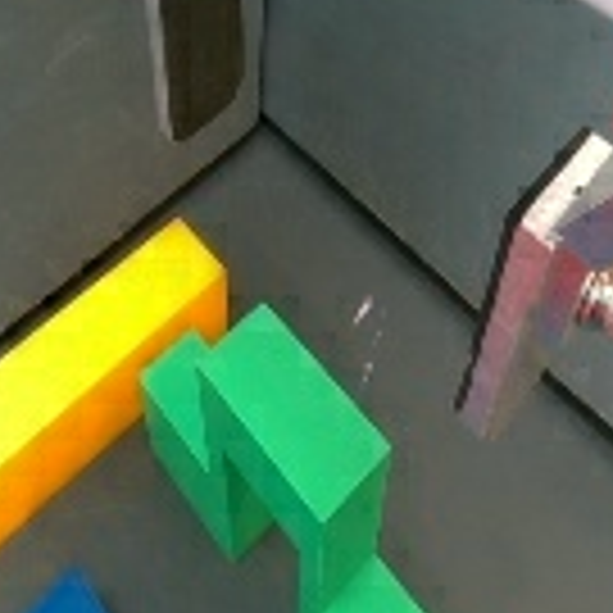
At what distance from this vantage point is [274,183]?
427mm

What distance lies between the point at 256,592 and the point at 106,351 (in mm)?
103

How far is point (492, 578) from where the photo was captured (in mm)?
305

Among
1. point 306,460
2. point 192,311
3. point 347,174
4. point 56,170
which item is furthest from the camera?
point 347,174

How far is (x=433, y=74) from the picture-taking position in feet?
1.288

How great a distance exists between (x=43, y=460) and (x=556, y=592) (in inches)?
8.89

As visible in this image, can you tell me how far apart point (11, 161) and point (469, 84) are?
0.238 meters

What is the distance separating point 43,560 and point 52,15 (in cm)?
20.7

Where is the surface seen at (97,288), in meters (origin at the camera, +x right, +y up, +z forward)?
(-0.098, 0.006, 0.331)

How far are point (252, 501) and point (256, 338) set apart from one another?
0.238 ft

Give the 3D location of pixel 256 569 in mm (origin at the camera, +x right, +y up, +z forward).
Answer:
(-22, -86, 303)

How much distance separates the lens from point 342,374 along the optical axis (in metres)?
0.358

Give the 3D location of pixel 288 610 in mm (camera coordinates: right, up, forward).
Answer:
(-8, -97, 295)

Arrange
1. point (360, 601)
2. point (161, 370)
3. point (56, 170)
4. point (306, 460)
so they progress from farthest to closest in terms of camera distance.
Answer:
point (56, 170), point (161, 370), point (360, 601), point (306, 460)

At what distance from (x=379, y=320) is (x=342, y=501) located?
17.1cm

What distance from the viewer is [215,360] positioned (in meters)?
0.235

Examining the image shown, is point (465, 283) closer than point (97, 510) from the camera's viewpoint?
No

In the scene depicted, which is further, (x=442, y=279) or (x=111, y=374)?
(x=442, y=279)

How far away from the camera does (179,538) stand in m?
0.310

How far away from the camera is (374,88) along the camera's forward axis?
410 millimetres

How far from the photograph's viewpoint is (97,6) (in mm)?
382

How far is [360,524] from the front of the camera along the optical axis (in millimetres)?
234

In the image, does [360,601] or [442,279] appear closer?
[360,601]
